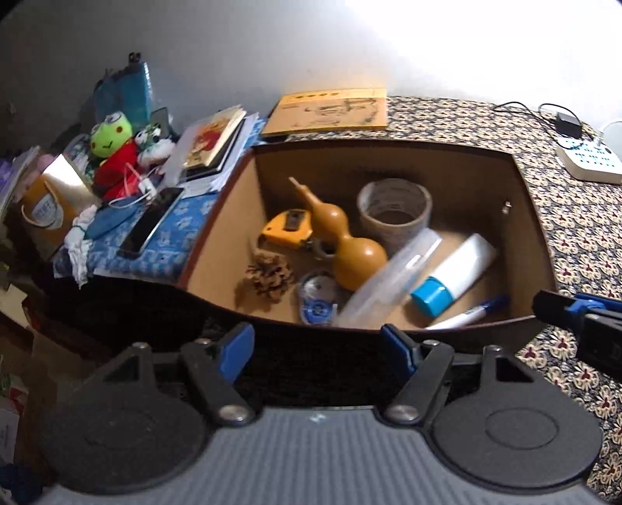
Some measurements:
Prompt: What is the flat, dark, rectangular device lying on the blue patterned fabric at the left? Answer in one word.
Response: Phone

Prompt: What is the depth value of the frog plush at [110, 149]?
Response: around 55.8 centimeters

Prompt: What's the depth of the pine cone at [268, 278] in this frame?
Response: around 30.6 centimeters

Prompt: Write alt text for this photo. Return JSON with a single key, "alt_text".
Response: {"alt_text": "A robot gripper in front of an open brown box of small household items on a patterned tablecloth, with a cluttered pile of things to the left."}

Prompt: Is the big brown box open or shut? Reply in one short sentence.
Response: The box is open at the top.

